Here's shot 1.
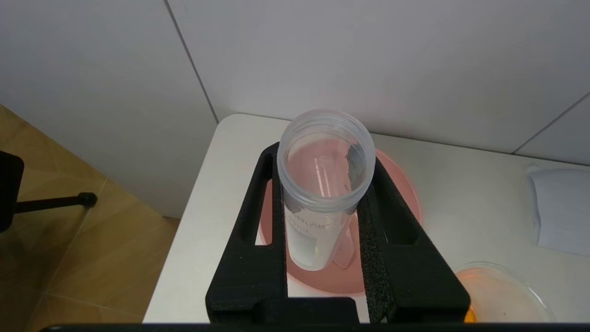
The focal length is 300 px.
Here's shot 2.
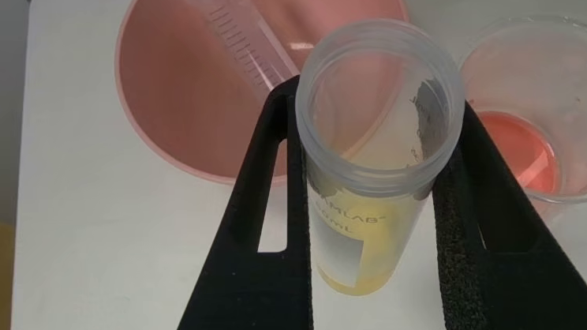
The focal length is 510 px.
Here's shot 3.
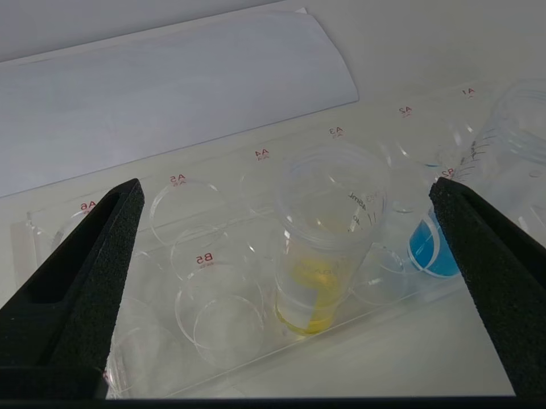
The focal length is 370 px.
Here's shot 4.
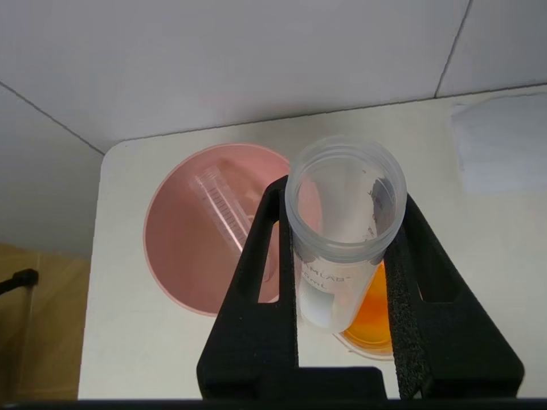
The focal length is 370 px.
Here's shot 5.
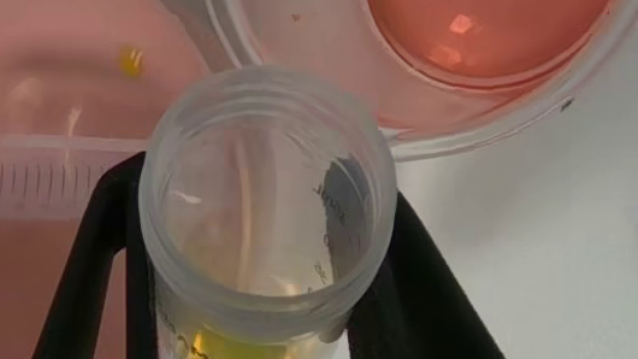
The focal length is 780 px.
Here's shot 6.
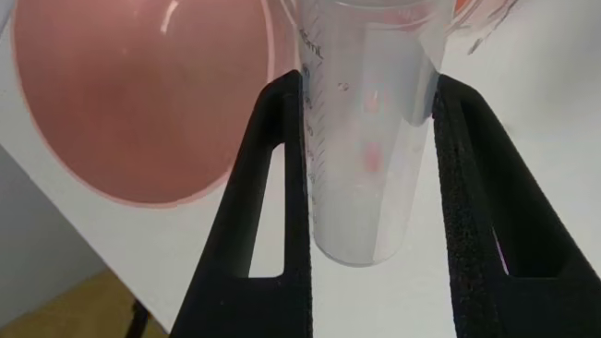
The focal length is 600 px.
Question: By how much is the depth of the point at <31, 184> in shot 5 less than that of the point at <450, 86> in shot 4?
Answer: 12.5 cm.

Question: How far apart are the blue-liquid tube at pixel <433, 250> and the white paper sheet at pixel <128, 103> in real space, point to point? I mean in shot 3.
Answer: 20.9 cm.

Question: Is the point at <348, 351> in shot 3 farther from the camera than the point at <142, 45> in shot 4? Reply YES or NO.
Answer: NO.

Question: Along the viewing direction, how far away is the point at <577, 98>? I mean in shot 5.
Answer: 23.9 cm.

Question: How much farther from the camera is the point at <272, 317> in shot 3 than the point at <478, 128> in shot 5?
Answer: 5.1 cm.

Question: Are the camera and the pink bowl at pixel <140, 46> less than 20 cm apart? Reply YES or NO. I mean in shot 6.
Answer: NO.

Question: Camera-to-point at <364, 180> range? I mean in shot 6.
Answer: 13.4 cm.

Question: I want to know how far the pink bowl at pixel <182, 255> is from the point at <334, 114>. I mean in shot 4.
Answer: 22.1 cm.

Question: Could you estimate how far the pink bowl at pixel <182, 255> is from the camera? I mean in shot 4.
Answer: 35.0 cm.

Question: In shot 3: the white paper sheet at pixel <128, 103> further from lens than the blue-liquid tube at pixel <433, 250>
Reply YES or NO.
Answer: YES.

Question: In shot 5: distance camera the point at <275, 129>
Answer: 11.2 cm.

